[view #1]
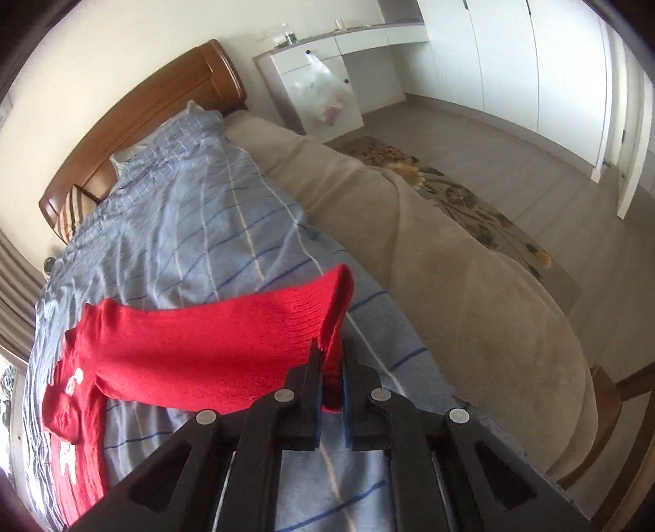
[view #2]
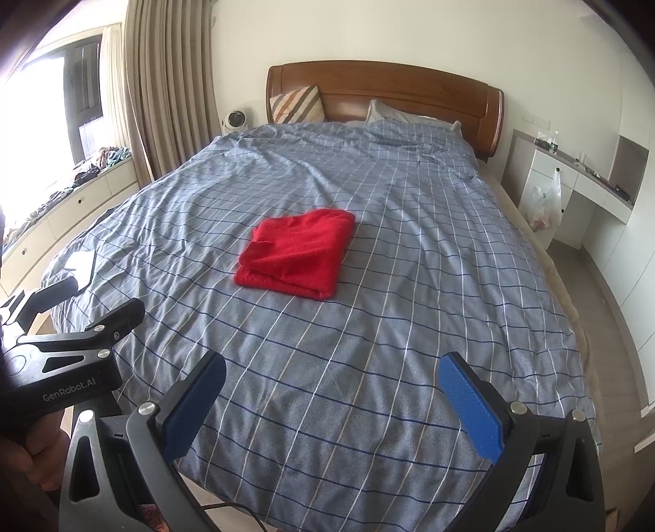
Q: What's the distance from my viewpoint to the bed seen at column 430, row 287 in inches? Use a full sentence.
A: The distance from the camera to the bed seen at column 430, row 287 is 17.4 inches.
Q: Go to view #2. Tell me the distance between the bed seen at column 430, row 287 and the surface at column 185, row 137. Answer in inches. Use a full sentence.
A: In the real scene, the bed seen at column 430, row 287 and the surface at column 185, row 137 are separated by 93.3 inches, point to point.
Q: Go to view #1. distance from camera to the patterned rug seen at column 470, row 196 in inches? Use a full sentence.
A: The camera is separated from the patterned rug seen at column 470, row 196 by 36.0 inches.
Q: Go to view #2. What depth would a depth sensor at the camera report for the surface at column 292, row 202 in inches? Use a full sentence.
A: The estimated depth of the surface at column 292, row 202 from the camera is 26.1 inches.
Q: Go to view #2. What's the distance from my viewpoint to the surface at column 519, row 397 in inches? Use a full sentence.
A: Relative to the camera, the surface at column 519, row 397 sits at a depth of 10.6 inches.
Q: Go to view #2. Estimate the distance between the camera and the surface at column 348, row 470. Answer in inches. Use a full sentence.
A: From where the picture was taken, the surface at column 348, row 470 is about 9.2 inches away.
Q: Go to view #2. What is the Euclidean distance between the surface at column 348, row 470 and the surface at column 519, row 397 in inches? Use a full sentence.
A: distance from the surface at column 348, row 470 to the surface at column 519, row 397 is roughly 10.7 inches
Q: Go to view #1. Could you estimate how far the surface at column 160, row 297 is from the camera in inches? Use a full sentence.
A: The surface at column 160, row 297 lies at roughly 10.1 inches from the camera.
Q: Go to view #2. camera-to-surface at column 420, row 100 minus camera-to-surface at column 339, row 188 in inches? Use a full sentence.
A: The depth offset of the surface at column 420, row 100 relative to the surface at column 339, row 188 is 24.0 inches.
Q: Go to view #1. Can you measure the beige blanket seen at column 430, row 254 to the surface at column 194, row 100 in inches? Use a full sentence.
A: As the crow flies, the beige blanket seen at column 430, row 254 to the surface at column 194, row 100 is 67.3 inches.
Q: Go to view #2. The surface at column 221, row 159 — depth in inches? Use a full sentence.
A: The surface at column 221, row 159 is at a depth of 39.7 inches.
